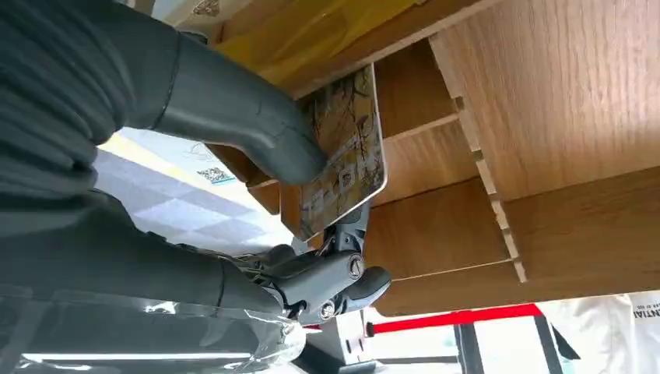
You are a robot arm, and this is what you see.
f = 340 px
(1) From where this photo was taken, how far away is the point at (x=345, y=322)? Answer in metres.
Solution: Approximately 1.327 metres
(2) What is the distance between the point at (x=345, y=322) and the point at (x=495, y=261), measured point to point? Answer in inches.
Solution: Approximately 48.4 inches
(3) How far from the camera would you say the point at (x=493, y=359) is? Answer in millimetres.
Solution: Approximately 2976 millimetres
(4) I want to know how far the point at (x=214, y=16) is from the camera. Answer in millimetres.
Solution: Approximately 172 millimetres
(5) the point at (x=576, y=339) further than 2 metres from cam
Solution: No
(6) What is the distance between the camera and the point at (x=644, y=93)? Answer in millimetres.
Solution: Approximately 163 millimetres
